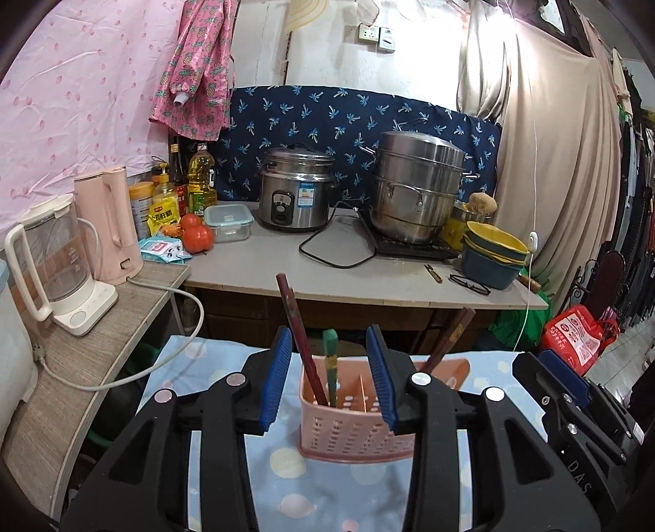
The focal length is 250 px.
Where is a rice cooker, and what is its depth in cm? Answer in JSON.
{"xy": [297, 176], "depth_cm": 70.8}
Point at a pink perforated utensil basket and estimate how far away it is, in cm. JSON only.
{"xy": [351, 433], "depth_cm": 20.9}
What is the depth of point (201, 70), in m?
0.591
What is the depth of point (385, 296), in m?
0.556
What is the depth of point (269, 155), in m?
0.715
